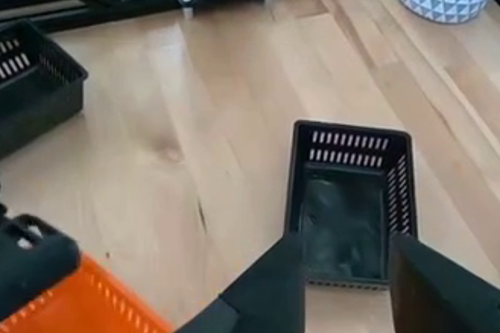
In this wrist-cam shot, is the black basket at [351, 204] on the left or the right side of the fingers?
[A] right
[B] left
[A] right
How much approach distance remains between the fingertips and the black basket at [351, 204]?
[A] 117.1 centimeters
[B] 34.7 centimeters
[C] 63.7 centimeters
[B] 34.7 centimeters
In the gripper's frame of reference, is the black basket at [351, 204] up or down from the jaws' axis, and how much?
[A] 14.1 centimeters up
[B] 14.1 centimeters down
[B] 14.1 centimeters down
